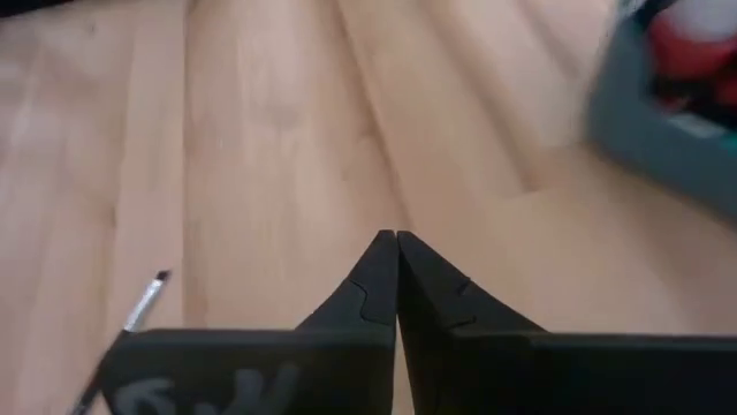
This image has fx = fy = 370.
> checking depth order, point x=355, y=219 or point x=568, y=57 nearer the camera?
point x=355, y=219
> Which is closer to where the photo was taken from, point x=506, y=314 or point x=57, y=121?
point x=506, y=314
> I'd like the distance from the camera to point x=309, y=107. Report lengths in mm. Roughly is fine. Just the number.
268
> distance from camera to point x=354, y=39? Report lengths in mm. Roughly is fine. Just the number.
297
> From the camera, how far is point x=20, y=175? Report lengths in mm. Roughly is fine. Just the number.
269
